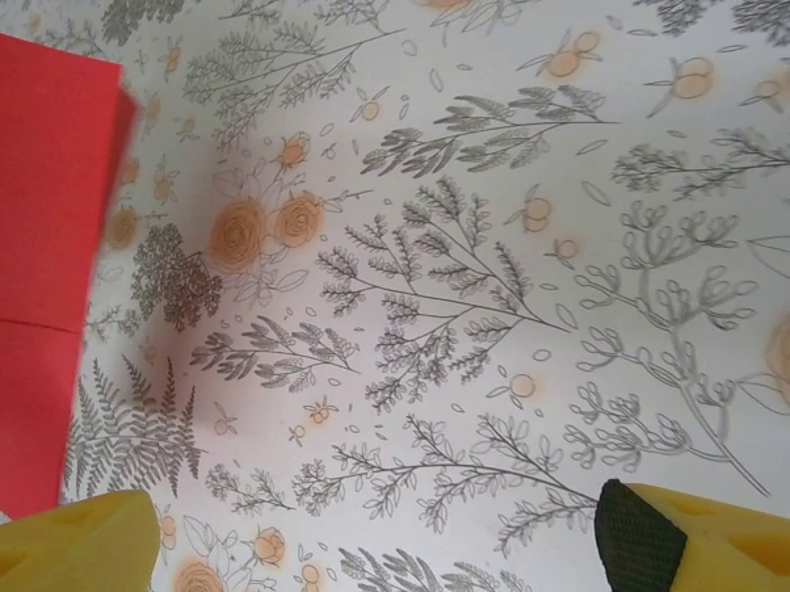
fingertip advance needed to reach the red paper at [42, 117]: 12.1 cm.
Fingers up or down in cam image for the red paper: Up.
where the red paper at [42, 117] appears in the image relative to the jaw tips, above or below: Above.
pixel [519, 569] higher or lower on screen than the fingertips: Lower.
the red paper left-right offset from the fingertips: 11.6 cm left.
